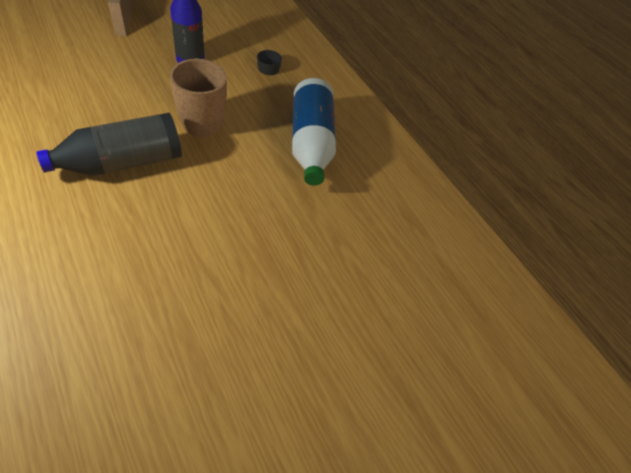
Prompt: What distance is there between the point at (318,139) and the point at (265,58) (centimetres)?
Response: 28.7 cm.

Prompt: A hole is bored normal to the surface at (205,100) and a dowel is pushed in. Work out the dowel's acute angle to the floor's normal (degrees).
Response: 89 degrees.

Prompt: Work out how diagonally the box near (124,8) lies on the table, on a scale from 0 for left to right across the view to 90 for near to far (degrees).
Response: 85 degrees.

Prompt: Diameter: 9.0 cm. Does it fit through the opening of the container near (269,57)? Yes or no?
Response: No.

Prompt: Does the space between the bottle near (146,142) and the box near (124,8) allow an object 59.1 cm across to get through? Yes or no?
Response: No.

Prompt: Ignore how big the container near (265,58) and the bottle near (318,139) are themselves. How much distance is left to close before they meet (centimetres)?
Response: 9.3 cm.

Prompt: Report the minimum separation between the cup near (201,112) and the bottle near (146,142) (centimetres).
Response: 1.9 cm.

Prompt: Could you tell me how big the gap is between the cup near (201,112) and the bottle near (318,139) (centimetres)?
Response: 10.9 cm.

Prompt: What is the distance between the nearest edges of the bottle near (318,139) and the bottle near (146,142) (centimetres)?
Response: 16.5 cm.

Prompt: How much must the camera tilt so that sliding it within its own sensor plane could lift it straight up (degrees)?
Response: 55 degrees.

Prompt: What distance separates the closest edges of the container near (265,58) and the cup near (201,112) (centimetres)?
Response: 13.6 cm.

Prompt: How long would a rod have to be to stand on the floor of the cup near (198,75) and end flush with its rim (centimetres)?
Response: 9.1 cm.

